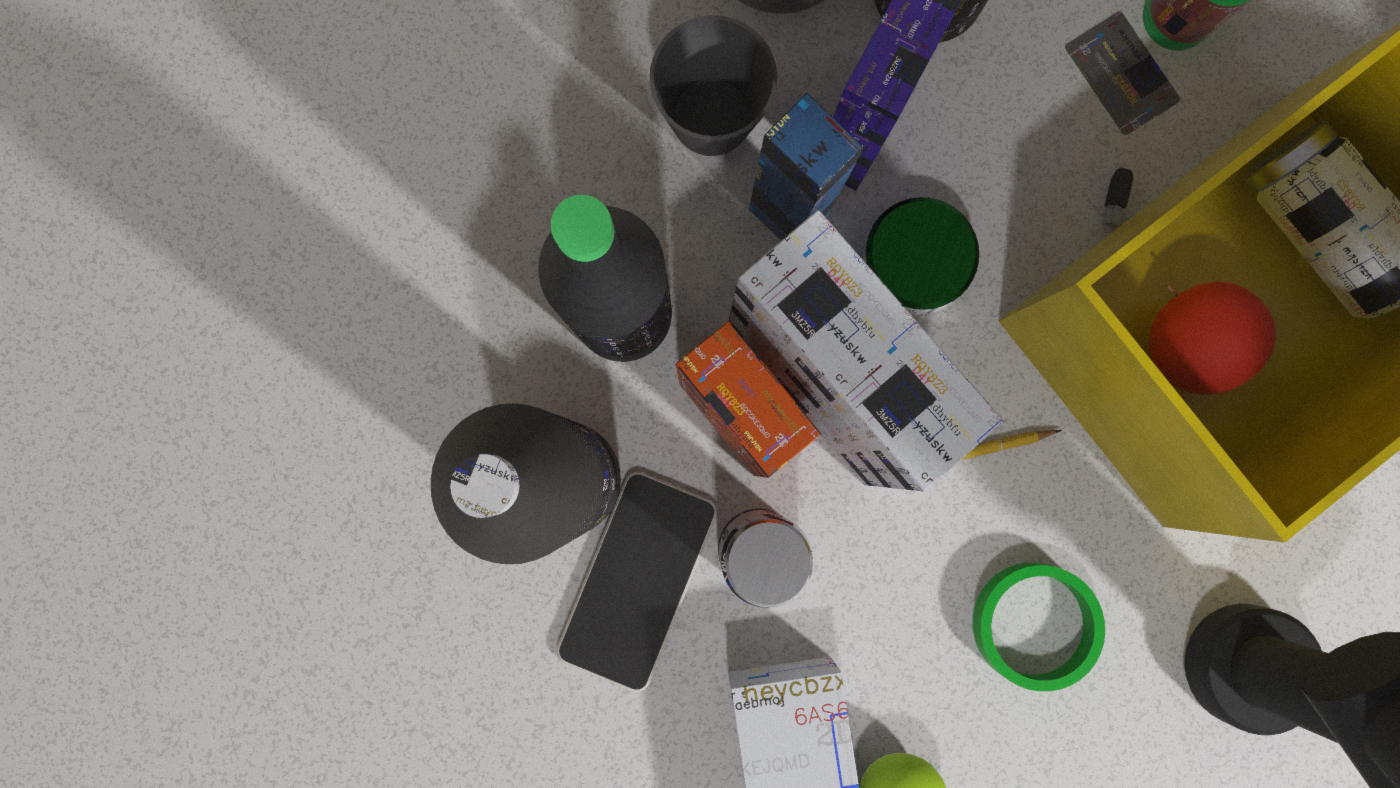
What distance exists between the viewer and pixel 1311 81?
79.5 cm

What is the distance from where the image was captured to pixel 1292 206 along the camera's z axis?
781 millimetres

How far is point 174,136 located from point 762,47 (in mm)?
462

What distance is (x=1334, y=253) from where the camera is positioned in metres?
0.78

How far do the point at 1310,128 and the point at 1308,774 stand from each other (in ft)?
1.58

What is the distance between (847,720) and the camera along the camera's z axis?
2.452 ft

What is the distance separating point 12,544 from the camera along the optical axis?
32.02 inches

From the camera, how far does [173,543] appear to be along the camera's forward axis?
0.81m

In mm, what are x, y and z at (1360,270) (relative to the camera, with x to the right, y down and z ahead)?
(475, -89, 771)

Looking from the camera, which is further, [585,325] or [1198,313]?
[1198,313]

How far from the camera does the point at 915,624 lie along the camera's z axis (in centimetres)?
81.2

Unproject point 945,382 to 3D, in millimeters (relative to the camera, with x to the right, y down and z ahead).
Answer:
(139, -6, 605)

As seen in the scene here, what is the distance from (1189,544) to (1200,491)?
0.417 ft

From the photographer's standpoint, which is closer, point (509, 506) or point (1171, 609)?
point (509, 506)

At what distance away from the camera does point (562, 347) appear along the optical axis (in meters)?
0.82

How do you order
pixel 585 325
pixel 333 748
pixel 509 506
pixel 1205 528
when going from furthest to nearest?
pixel 333 748
pixel 1205 528
pixel 585 325
pixel 509 506

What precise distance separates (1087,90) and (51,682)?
0.91 metres
